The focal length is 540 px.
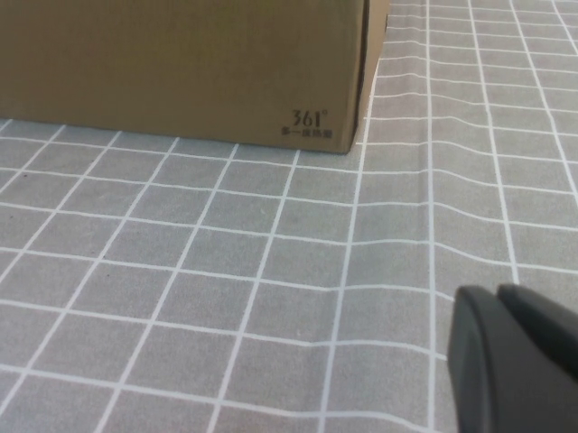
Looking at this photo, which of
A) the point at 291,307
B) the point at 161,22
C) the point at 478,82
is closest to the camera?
the point at 291,307

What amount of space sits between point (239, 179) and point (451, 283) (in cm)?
16.2

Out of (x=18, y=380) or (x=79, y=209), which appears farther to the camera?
(x=79, y=209)

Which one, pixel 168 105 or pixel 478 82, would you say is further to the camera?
pixel 478 82

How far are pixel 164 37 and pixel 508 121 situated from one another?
274 millimetres

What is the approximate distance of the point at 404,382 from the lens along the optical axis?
252 millimetres

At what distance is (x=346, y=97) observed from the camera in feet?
1.22

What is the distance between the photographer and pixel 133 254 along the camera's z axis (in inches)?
12.86

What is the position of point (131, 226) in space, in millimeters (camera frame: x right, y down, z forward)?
(-95, 2, 347)

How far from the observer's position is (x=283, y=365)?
264 mm

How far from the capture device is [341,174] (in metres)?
0.39

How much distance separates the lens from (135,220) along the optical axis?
1.154ft

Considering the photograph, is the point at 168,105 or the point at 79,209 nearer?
the point at 79,209

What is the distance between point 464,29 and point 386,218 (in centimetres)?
35.1

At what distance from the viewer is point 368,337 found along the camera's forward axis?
272mm

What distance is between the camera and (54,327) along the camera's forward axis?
0.29 meters

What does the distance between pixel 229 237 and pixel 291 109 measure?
10.7cm

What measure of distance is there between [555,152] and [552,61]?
0.17 m

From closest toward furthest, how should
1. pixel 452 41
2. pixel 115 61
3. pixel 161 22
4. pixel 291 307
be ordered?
pixel 291 307
pixel 161 22
pixel 115 61
pixel 452 41

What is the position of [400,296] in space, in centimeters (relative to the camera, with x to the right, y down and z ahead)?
(6.4, 3.9, 29.2)

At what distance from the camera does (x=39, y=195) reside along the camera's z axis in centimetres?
37.5

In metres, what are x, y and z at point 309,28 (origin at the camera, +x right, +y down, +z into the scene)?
(0.017, -0.120, 0.337)

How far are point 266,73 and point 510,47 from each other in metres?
0.32
